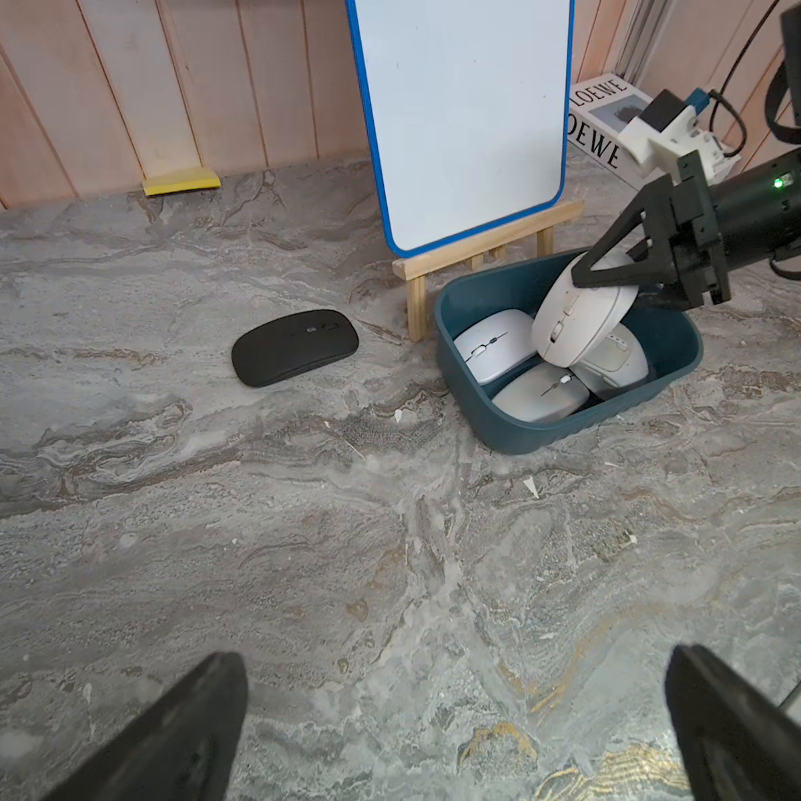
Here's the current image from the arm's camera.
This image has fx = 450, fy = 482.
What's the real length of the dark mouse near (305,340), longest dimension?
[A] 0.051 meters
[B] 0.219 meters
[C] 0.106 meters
[C] 0.106 meters
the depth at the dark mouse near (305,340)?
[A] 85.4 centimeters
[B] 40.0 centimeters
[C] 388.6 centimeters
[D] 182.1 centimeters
[B] 40.0 centimeters
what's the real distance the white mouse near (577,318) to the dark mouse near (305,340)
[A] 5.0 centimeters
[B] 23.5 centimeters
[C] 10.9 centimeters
[B] 23.5 centimeters
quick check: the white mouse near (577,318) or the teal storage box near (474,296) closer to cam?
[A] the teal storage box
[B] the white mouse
[B] the white mouse
